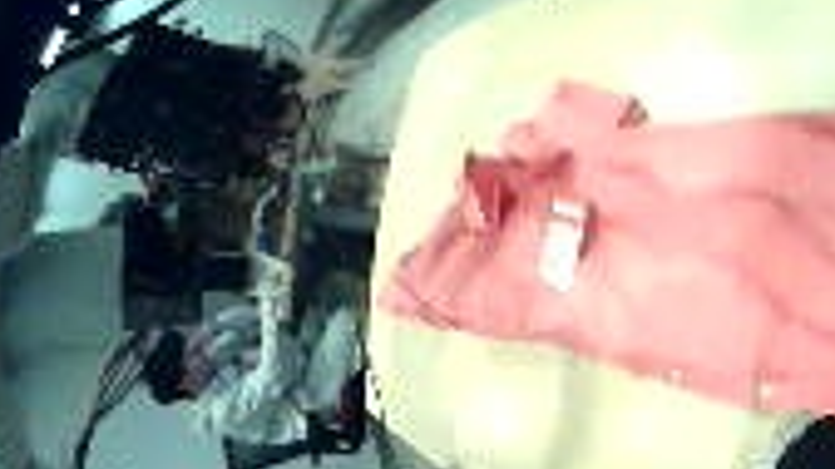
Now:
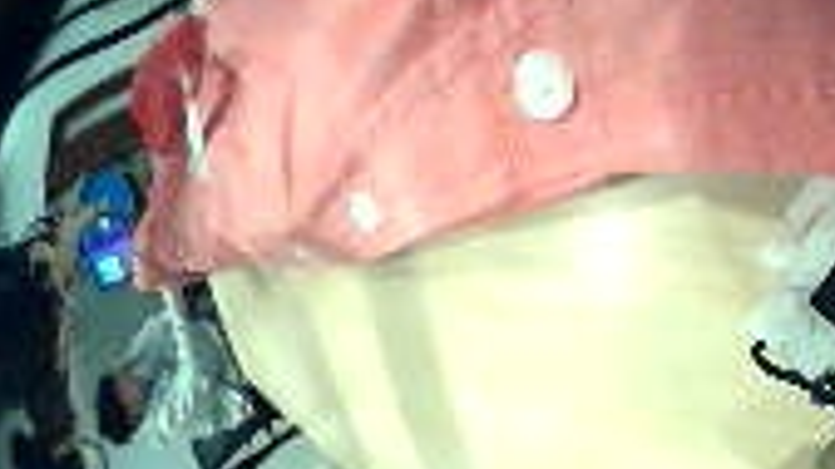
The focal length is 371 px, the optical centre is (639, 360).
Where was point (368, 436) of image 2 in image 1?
out of view
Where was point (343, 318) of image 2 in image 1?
[667, 420]
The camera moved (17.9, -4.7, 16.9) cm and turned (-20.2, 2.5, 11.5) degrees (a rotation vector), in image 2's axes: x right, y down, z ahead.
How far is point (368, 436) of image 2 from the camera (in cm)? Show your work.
Match in image 1: out of view, so can't triangulate
Depth ~ 24.5 cm
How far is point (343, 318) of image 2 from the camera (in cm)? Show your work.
Match in image 1: (667, 420)
Lens distortion: too large to triangulate
Depth ~ 17.7 cm
